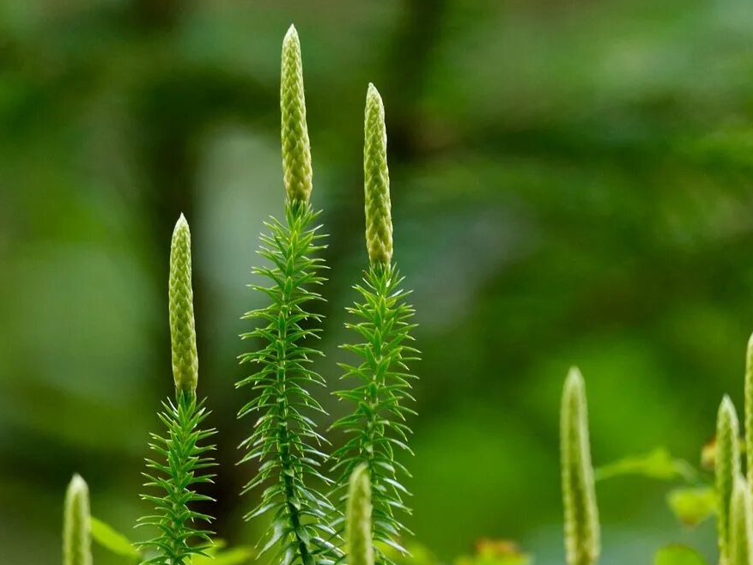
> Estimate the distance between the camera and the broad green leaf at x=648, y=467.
10.9 inches
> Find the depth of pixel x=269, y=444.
8.9 inches
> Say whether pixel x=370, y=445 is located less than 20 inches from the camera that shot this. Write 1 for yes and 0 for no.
1
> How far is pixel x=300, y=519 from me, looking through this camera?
8.9 inches
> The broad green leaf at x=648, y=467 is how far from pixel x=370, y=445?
2.8 inches
